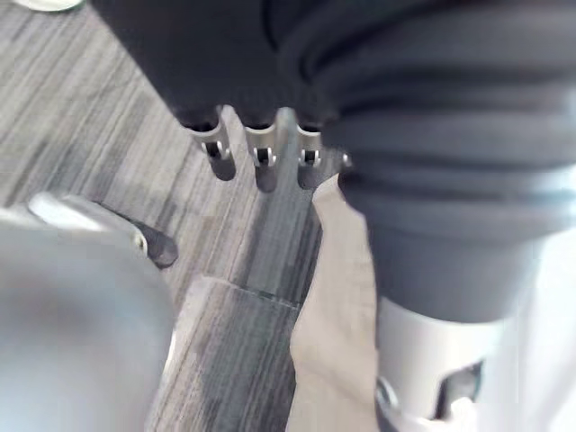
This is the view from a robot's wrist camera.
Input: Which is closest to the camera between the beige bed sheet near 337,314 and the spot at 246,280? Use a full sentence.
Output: The beige bed sheet near 337,314 and the spot at 246,280 differ in depth, and the closer of them is the beige bed sheet near 337,314.
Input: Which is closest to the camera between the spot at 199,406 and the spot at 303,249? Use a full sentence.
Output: The spot at 199,406 and the spot at 303,249 differ in depth, and the closer of them is the spot at 199,406.
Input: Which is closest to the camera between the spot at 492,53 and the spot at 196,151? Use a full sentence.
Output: The spot at 492,53 and the spot at 196,151 differ in depth, and the closer of them is the spot at 492,53.
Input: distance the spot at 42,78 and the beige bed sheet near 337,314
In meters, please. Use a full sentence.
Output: distance from the spot at 42,78 to the beige bed sheet near 337,314 is roughly 0.655 m
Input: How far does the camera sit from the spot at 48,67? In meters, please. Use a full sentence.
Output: The spot at 48,67 is at a depth of 0.495 m.
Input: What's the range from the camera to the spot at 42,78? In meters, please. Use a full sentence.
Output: From the lens, the spot at 42,78 is about 0.488 m away.
